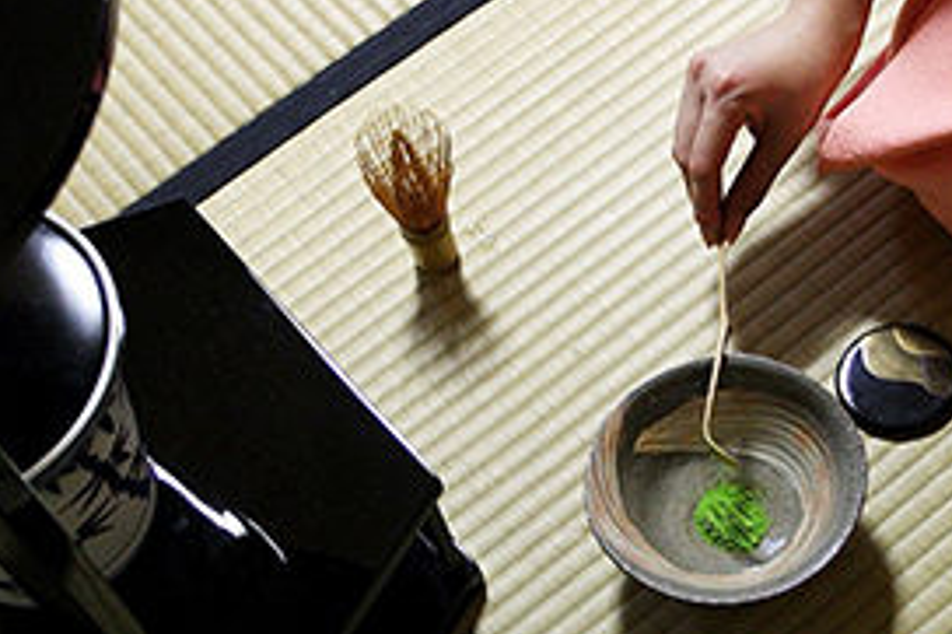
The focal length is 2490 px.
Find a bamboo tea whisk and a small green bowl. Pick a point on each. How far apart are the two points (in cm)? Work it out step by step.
Bamboo tea whisk: pixel (414, 180), depth: about 117.1 cm
Small green bowl: pixel (684, 471), depth: about 117.3 cm
Difference across the image: about 18.6 cm
Depth difference = 117.3 - 117.1 = 0.2 cm
Total distance = sqrt(difference across the image^2 + depth difference^2) = sqrt(18.6^2 + 0.2^2) = 18.6 cm
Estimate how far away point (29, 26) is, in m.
0.74
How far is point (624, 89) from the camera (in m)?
1.30
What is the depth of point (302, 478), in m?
1.09
